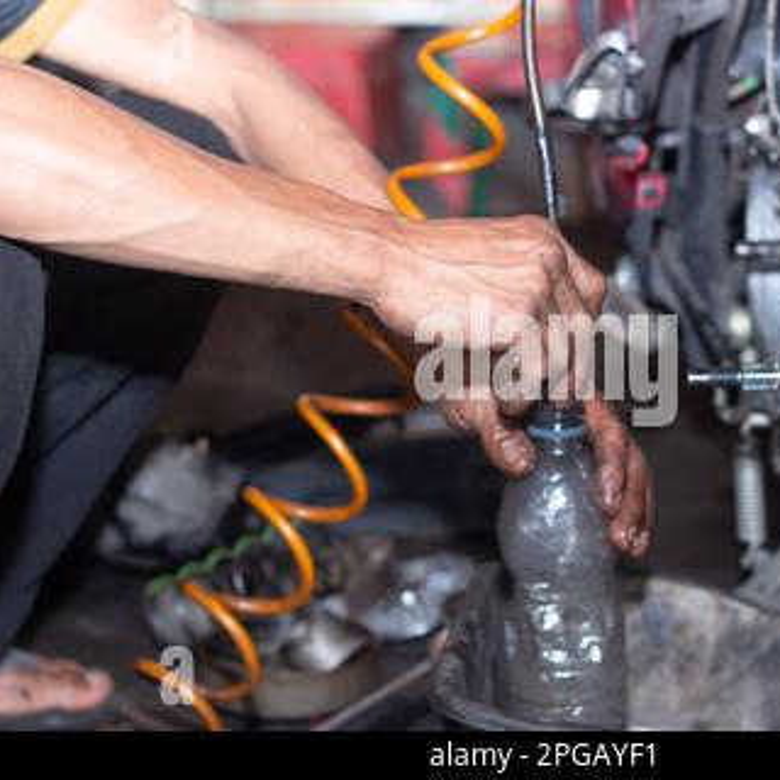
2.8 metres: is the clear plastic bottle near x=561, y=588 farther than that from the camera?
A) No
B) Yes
A
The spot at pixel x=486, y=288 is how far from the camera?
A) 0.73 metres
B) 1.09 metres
B
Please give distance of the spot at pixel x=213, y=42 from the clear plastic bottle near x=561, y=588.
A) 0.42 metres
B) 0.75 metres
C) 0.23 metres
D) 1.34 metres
A
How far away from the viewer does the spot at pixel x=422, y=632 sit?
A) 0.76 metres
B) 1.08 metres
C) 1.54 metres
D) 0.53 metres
C
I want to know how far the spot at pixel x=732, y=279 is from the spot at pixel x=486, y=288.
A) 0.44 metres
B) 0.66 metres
A
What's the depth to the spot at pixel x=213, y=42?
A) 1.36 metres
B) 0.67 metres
A
